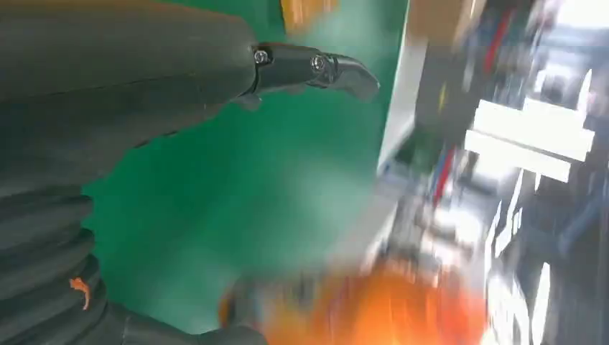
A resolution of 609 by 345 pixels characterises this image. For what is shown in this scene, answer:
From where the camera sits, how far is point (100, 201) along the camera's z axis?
27.5cm

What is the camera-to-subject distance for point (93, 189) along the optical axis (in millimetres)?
266

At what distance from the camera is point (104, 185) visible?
27.4cm
